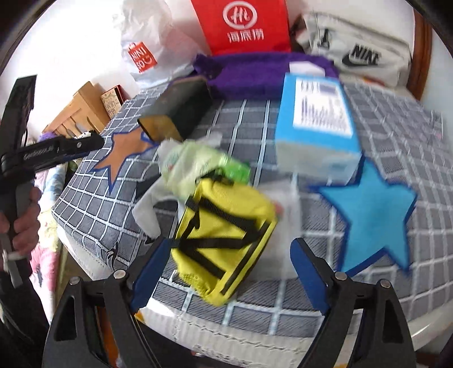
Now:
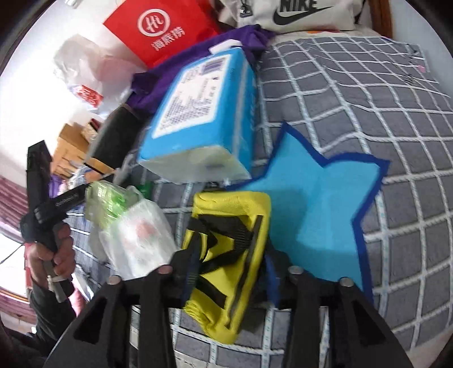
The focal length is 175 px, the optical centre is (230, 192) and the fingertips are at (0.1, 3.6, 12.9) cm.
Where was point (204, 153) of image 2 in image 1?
[341, 156]
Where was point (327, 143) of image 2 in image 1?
[388, 173]
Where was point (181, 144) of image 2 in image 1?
[329, 143]
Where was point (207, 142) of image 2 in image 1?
[351, 150]
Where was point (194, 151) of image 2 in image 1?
[336, 152]
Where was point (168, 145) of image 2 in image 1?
[315, 138]
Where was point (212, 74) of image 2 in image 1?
[332, 97]
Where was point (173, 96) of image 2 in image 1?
[298, 97]
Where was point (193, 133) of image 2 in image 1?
[339, 138]
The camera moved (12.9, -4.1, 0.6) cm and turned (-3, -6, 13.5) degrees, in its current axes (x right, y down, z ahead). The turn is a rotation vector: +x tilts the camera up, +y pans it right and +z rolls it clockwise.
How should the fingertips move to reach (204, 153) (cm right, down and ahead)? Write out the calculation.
In image 1: (341, 156)
Lens distortion: too large to triangulate
Estimated depth ≈ 11.9 cm
Right of the camera = (x − centre x) × depth ÷ focal length = (204 − 230) × 11.9 ÷ 175 = -1.8 cm
Down from the camera = (y − centre y) × depth ÷ focal length = (153 − 192) × 11.9 ÷ 175 = -2.7 cm
Offset = (right, down, depth) − fingertips = (-1.8, -2.7, 11.9) − (0.1, 3.6, 12.9) = (-1.9, -6.3, -1.0) cm
Between the fingers? no
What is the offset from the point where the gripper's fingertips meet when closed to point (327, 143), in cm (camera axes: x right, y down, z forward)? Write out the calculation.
In image 1: (388, 173)
Lens distortion: too large to triangulate
Estimated depth ≈ 12.6 cm
Right of the camera ≈ 8.2 cm
Down from the camera ≈ -4.1 cm
Offset = (right, down, depth) − fingertips = (8.2, -4.1, 12.6) − (0.1, 3.6, 12.9) = (8.1, -7.7, -0.3) cm
Between the fingers? no
